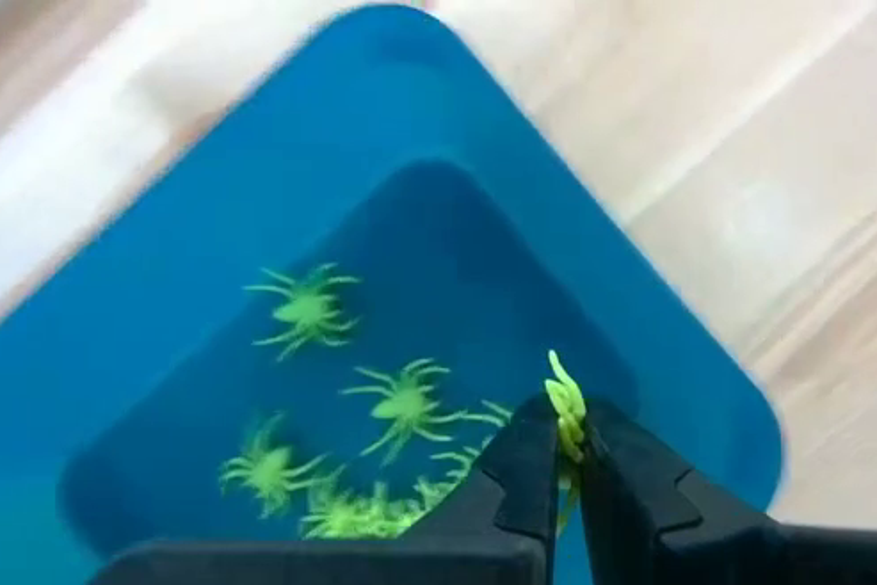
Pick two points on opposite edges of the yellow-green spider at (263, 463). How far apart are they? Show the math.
True span ≈ 2.0 cm
Edges: (244, 444), (291, 491)
Span in pixels = √((291 - 244)² + (491 - 444)²) = 66 px
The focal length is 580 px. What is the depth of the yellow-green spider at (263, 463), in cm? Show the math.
Depth = focal length · true span / span in pixels = 580 · 2.0 / 66 = 17.6 cm
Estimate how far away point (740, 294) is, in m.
0.177
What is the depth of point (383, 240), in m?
0.174
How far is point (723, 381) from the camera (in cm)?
11.9
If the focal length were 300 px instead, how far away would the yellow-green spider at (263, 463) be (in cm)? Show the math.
Depth = focal length · true span / span in pixels = 300 · 2.0 / 66 = 9.1 cm
